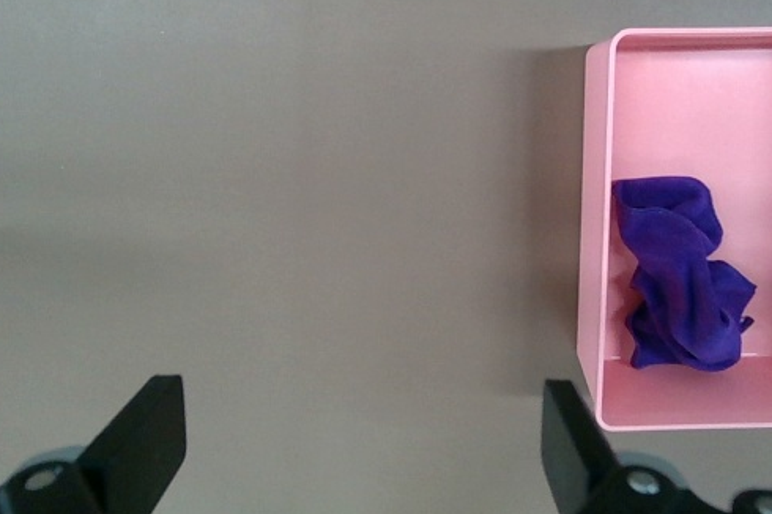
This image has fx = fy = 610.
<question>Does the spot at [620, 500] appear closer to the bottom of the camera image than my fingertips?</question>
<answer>Yes.</answer>
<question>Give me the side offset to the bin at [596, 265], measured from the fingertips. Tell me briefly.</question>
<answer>6.6 in to the right.</answer>
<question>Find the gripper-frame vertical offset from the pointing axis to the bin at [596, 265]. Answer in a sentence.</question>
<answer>In the end effector's frame, the vertical correction needed to align with the bin at [596, 265] is 2.3 in down.</answer>
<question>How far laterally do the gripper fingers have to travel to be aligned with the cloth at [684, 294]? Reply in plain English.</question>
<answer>9.6 in to the right to line up with the cloth at [684, 294].</answer>
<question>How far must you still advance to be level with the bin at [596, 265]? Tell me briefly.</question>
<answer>Approx. 13.1 in.</answer>
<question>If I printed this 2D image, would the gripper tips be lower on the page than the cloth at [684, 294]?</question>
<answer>Yes.</answer>
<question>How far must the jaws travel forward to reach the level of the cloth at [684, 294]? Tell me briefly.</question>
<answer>13.3 in forward.</answer>
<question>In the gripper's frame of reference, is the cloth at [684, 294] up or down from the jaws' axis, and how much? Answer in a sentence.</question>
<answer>The up/down move of the end effector in its own frame that lines it up with the cloth at [684, 294] is 3.3 in down.</answer>
